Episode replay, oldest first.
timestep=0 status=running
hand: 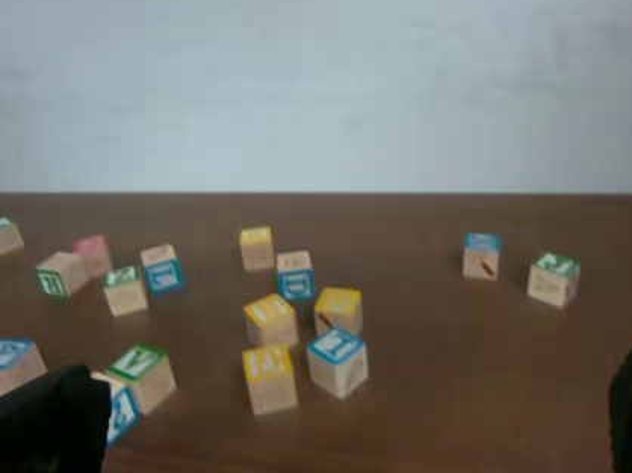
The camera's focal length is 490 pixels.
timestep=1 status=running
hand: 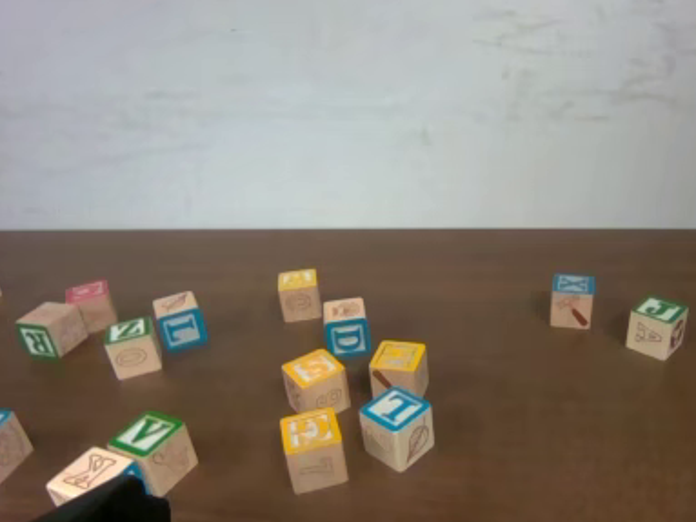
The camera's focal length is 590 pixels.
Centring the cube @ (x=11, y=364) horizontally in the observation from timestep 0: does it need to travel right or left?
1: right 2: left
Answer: 1
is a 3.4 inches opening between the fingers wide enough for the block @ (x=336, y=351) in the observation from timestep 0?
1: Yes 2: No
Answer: 1
